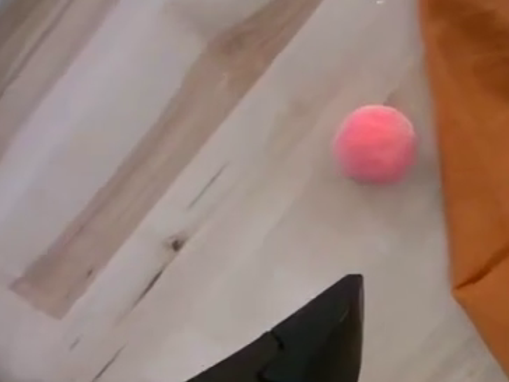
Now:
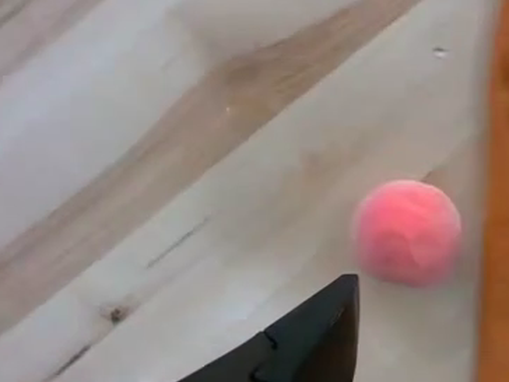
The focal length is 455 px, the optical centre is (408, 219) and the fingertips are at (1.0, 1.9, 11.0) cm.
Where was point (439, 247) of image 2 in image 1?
[399, 149]
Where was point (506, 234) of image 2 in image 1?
[453, 134]
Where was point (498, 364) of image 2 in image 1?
[465, 236]
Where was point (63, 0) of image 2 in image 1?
[86, 11]
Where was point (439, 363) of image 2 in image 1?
[418, 241]
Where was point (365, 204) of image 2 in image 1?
[342, 130]
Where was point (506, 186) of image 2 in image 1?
[446, 97]
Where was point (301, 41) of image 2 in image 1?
[270, 11]
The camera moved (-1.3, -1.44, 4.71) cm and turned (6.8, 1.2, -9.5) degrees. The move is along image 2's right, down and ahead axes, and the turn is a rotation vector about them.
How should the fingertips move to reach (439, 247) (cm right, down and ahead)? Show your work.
Match in image 1: (399, 149)
Lens distortion: small
With the camera's turn undone = (399, 149) rotated by (-6.8, -1.2, 9.5) degrees = (397, 202)
Parallax in y = 202 - 247 = -45 px
Pixels from centre = 202 - 219 = -17 px
Depth = (focal length * move down - pixels from centre * move ahead) / parallax = (455 * (-1.44) - (-17) * 4.71) / (-45) = (-655.2 - (-80.07)) / (-45) = -575.13 / (-45) = 12.8 cm
Right of the camera = (x - centre x) * depth / focal length = (439 - 408) * 12.8 / 455 = 0.9 cm
Down from the camera = (y - centre y) * depth / focal length = (247 - 219) * 12.8 / 455 = 0.8 cm
From the fingertips = (right, down, depth) - fingertips = (0.9, 0.8, 12.8) - (1.0, 1.9, 11.0) = (-0.1, -1.1, 1.8) cm
Between the fingers? no
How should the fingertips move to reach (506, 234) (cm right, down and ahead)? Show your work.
Match in image 1: (453, 134)
Lens distortion: small
With the camera's turn undone = (453, 134) rotated by (-6.8, -1.2, 9.5) degrees = (452, 196)
Parallax in x = 452 - 506 = -54 px
Pixels from centre = 452 - 408 = 44 px
Depth = (focal length * move right - pixels from centre * move ahead) / parallax = (455 * (-1.3) - 44 * 4.71) / (-54) = (-591.5 - 207.24) / (-54) = -798.74 / (-54) = 14.8 cm
Right of the camera = (x - centre x) * depth / focal length = (506 - 408) * 14.8 / 455 = 3.2 cm
Down from the camera = (y - centre y) * depth / focal length = (234 - 219) * 14.8 / 455 = 0.5 cm
From the fingertips = (right, down, depth) - fingertips = (3.2, 0.5, 14.8) - (1.0, 1.9, 11.0) = (2.2, -1.4, 3.8) cm
Between the fingers? no
